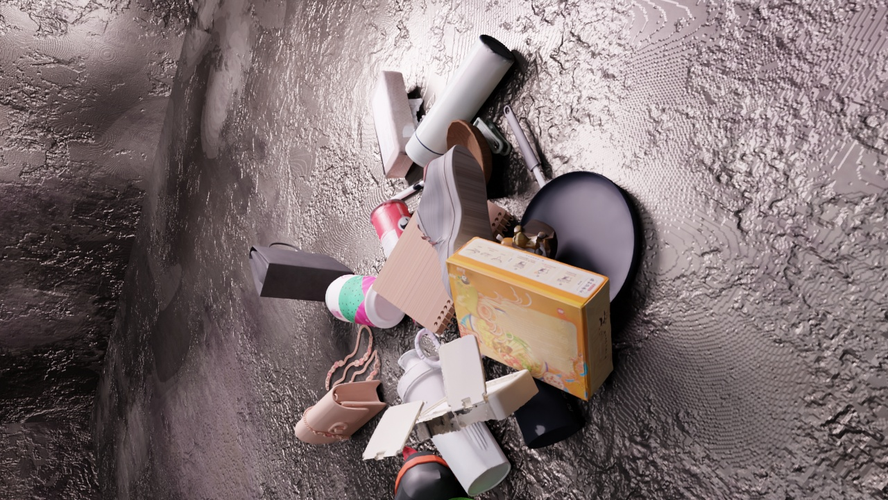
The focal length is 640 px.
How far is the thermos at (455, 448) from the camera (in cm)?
94.0
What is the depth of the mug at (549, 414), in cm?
82.5
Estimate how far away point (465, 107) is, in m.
0.989
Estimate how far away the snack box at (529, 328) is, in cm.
78.5
